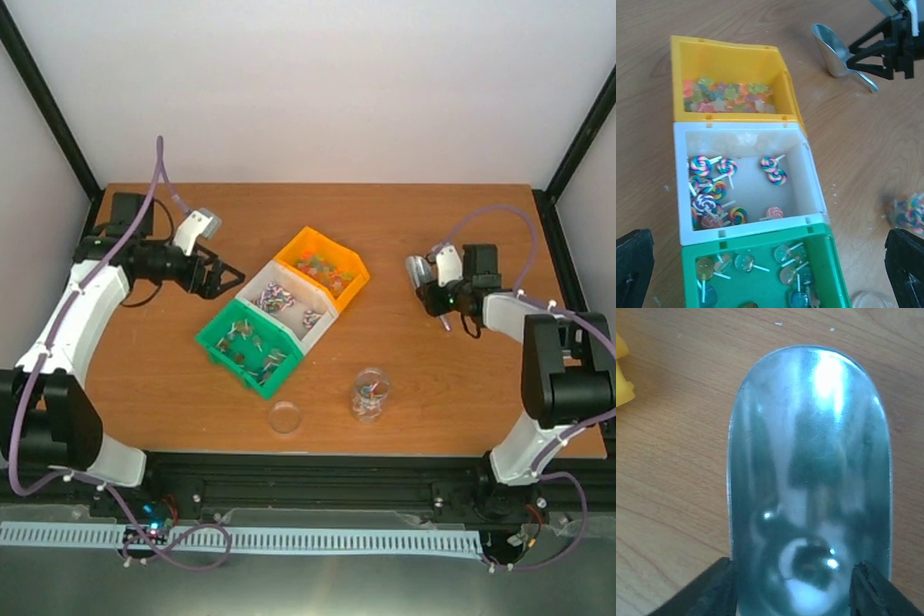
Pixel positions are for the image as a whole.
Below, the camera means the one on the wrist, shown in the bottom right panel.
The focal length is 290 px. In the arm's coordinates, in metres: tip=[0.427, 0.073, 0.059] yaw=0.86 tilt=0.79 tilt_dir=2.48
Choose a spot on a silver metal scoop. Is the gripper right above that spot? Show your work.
Silver metal scoop: at (811, 484)
Where the gripper would land: (798, 576)
Offset right in the picture ~ 0.005 m
Offset up in the picture ~ 0.032 m
Picture right, in the arm's axes = (cos(yaw), sin(yaw)) = (cos(0.86), sin(0.86)) = (0.652, 0.758)
Picture up, in the arm's axes = (-sin(yaw), cos(yaw)) = (-0.758, 0.652)
Move = offset right * picture right + offset up * picture up = 0.005 * (0.652, 0.758) + 0.032 * (-0.758, 0.652) = (-0.021, 0.025) m
Goal = tip + move = (0.427, 0.073) + (-0.021, 0.025) = (0.406, 0.098) m
Distance to move = sqrt((-0.021)**2 + 0.025**2) = 0.033 m
Lined up (within 0.02 m)? 0.033 >= 0.02, so no
